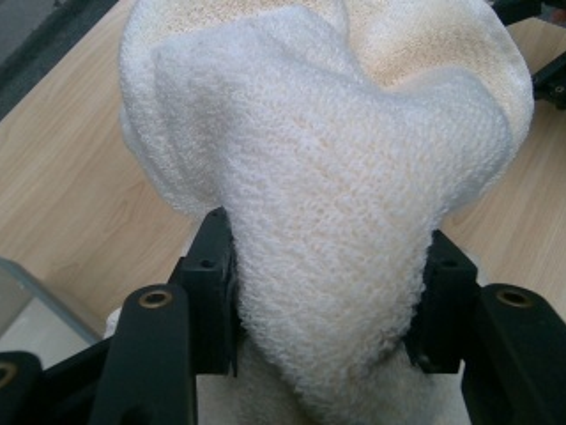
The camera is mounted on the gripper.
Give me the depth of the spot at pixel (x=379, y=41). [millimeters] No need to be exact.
About 106 mm.
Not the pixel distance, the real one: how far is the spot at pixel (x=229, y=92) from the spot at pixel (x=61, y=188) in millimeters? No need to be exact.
~370 mm
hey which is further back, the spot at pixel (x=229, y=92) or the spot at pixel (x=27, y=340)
The spot at pixel (x=27, y=340) is further away.
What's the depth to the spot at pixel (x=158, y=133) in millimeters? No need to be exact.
It's roughly 98 mm from the lens.
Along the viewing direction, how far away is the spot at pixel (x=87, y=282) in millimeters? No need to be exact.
Close to 350 mm.
